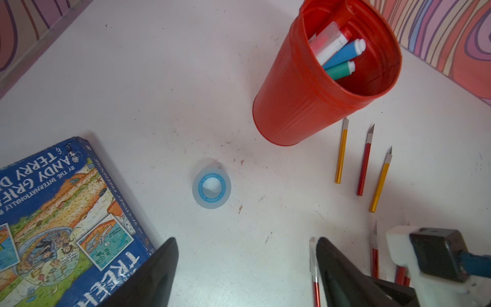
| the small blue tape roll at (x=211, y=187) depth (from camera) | 23.9 centimetres |
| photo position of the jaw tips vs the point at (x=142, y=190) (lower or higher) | lower |
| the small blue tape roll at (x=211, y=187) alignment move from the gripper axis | left by 4.8 centimetres, down by 6.2 centimetres |
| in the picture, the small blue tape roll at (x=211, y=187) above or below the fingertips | above |
